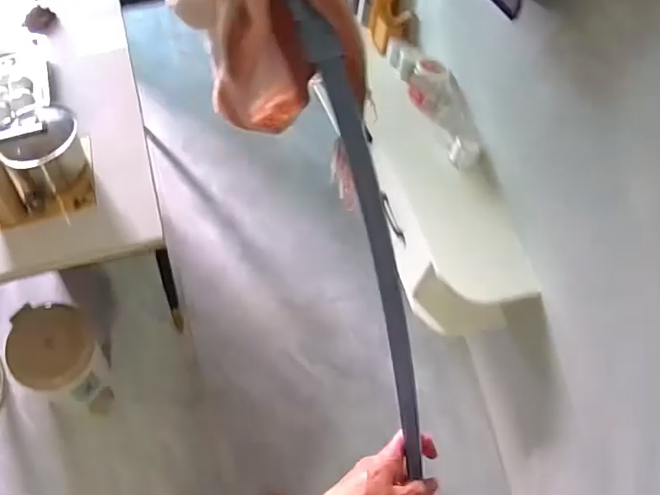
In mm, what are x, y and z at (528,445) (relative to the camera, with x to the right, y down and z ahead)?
(515, 439, 1116)

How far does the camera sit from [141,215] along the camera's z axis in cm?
85.4

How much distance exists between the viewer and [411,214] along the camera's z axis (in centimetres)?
122.7

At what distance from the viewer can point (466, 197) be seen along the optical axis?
3.943 ft

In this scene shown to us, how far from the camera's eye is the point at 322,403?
4.203ft

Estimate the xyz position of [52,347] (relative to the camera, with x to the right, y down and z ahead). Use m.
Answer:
(-0.658, 0.230, 1.067)

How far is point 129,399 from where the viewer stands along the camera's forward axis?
3.953ft

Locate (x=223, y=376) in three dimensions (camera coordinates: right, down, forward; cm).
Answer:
(-27.8, 34.2, 129.1)

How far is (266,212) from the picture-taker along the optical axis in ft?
5.092

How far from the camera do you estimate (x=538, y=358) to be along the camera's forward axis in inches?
42.48

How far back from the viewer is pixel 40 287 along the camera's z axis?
4.400 ft

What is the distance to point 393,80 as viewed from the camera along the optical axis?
53.32 inches
